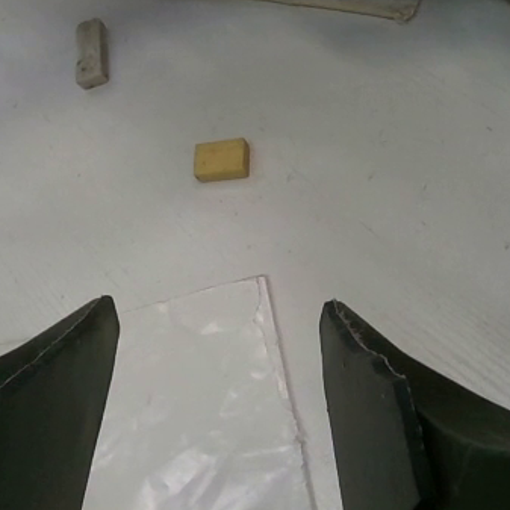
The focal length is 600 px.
Suppose a toss meant for the grey eraser hit the small tan block at x=220, y=161 instead. Did it go wide to the right or left of the target, as seen by the camera?

right

If the arm swaps the places of the grey eraser and the small tan block at x=220, y=161, which way does the grey eraser travel in the image, left or right?

right

